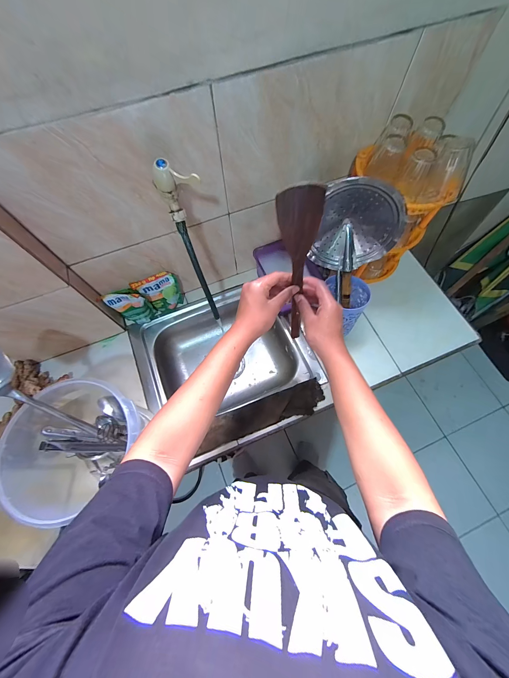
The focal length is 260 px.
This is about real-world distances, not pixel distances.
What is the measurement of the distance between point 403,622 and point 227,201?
27.85 inches

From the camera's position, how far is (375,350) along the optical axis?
2.509 feet

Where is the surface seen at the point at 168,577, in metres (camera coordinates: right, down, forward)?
(-0.074, 0.205, 0.220)

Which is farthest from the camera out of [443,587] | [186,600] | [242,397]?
[242,397]

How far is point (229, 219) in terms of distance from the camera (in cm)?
65.5

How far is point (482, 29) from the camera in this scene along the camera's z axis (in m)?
0.494

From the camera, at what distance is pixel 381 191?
51.5 cm

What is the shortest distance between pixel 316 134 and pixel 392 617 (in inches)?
29.31

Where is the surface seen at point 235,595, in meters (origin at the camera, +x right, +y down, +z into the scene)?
(-0.015, 0.208, 0.208)

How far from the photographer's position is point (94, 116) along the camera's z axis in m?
0.390

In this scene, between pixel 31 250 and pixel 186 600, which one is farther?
pixel 31 250

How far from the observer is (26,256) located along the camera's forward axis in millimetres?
471

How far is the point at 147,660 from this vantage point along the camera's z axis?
0.544 ft

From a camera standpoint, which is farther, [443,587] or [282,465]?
[282,465]

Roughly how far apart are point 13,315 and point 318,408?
0.785m

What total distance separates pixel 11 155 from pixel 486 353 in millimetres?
2231

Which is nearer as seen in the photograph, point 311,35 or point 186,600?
point 186,600

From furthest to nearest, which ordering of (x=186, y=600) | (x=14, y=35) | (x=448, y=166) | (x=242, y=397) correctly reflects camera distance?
(x=242, y=397)
(x=448, y=166)
(x=14, y=35)
(x=186, y=600)

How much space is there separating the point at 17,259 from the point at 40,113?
24.0 cm

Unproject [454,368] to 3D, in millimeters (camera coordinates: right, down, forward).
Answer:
(1196, 174, 1527)

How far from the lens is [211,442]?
26.77 inches

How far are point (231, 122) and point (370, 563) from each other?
675 millimetres

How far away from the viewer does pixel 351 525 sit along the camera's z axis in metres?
0.328
